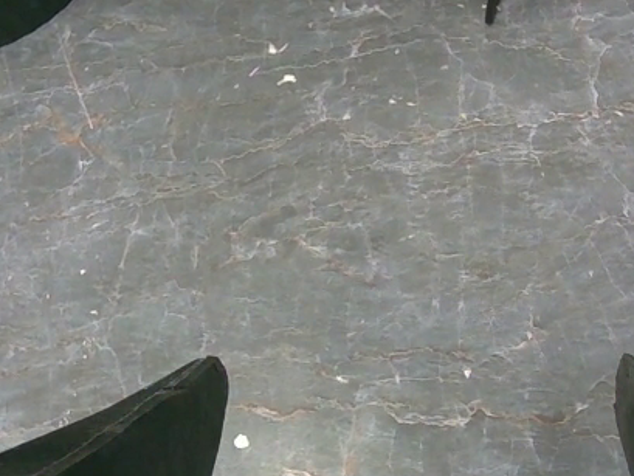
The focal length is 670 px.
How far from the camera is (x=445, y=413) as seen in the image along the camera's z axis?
0.958ft

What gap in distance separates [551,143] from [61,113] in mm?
291

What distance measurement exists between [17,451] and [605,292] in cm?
25.9

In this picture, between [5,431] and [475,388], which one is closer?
[475,388]

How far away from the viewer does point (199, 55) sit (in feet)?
1.39

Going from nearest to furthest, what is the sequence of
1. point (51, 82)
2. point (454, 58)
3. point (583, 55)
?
point (583, 55) < point (454, 58) < point (51, 82)

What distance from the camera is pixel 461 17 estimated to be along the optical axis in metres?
0.38

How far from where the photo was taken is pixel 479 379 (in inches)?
11.55

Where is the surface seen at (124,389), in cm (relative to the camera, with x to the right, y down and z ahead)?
(-9.4, 7.7, 34.8)

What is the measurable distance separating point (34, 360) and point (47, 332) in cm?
1.6

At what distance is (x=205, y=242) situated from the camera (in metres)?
0.37

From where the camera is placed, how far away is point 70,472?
89mm

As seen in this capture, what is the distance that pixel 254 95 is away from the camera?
0.40m

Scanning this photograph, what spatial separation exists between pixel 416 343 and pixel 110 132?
226mm

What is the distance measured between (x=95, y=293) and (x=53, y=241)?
46 mm

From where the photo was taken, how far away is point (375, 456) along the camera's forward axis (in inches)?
11.59

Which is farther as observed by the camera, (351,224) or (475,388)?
(351,224)

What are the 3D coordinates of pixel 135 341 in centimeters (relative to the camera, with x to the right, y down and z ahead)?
(-9.1, 5.4, 35.7)

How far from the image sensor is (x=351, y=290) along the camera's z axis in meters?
0.33

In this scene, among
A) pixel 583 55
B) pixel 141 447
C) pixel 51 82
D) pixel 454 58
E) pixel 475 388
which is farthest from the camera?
pixel 51 82

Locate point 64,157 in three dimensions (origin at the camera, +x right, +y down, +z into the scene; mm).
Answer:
(-144, -46, 423)

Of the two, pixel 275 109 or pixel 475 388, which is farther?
pixel 275 109

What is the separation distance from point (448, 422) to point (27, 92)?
0.33m
